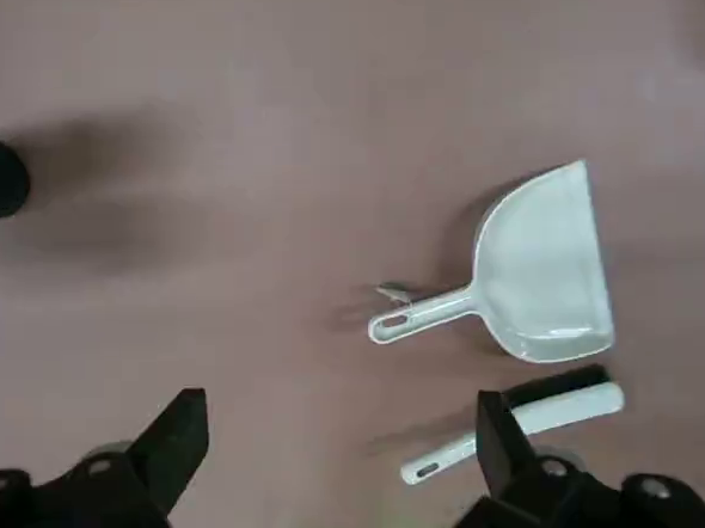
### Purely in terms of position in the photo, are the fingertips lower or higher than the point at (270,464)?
higher

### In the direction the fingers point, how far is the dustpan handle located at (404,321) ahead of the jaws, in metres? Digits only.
0.422

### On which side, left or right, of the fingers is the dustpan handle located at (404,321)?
right

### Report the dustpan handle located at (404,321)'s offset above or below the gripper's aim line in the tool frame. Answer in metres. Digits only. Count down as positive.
0.097

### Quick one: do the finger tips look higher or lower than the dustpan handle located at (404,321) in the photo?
lower

